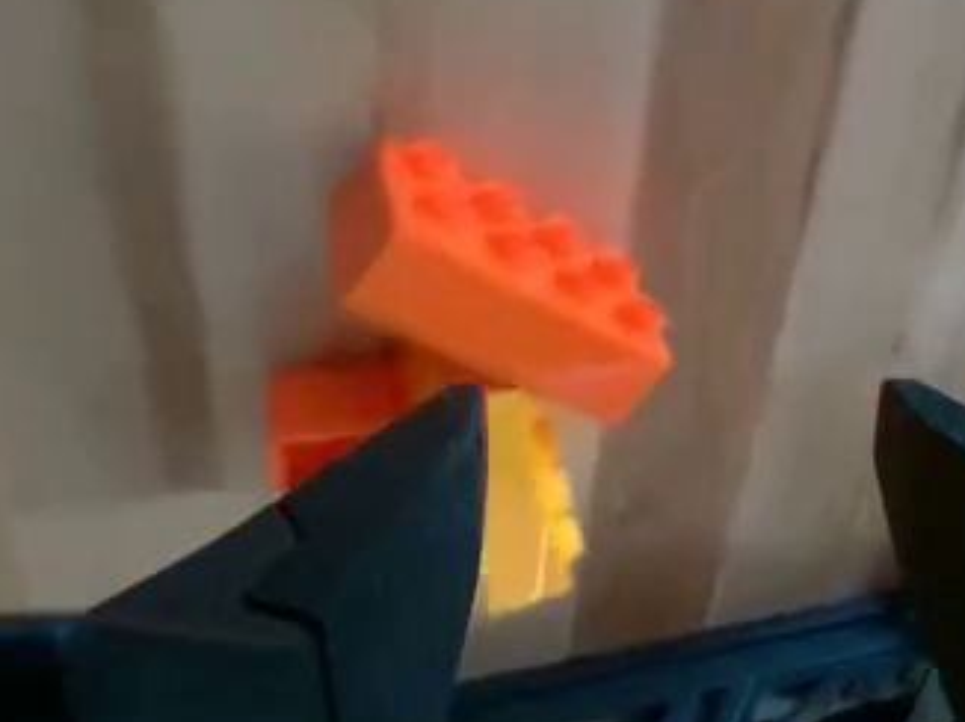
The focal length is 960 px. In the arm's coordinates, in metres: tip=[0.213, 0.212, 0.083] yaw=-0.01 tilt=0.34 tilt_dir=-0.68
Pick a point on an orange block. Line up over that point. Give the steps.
Orange block: pixel (481, 279)
Where the gripper would land: (530, 105)
Error right in the picture ≈ -0.017 m
Error up in the picture ≈ -0.015 m
Picture right, in the arm's axes = (cos(yaw), sin(yaw)) = (cos(-0.01), sin(-0.01)) = (1.000, -0.010)
Picture up, in the arm's axes = (-sin(yaw), cos(yaw)) = (0.010, 1.000)
Move = error right × picture right + error up × picture up = -0.017 × (1.000, -0.010) + (-0.015) × (0.010, 1.000) = (-0.017, -0.015) m
Target = tip + move = (0.213, 0.212) + (-0.017, -0.015) = (0.196, 0.197) m
Length of the move = √((-0.017)² + (-0.015)²) = 0.023 m
Lined up to begin with (within 0.02 m)? 0.023 ≥ 0.02, so no
